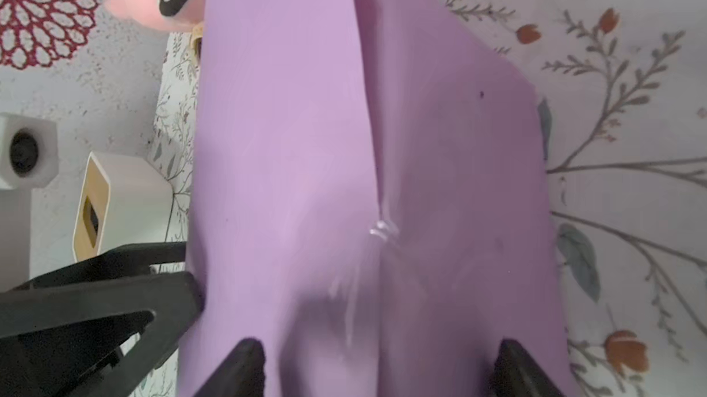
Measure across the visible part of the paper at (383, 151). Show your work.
Actual size ≈ 12.6 cm
Edges: (194, 151), (542, 151)
Size in the image = 542 − 194 = 348 px
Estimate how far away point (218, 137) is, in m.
0.132
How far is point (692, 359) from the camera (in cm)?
10.3
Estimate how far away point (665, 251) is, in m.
0.110
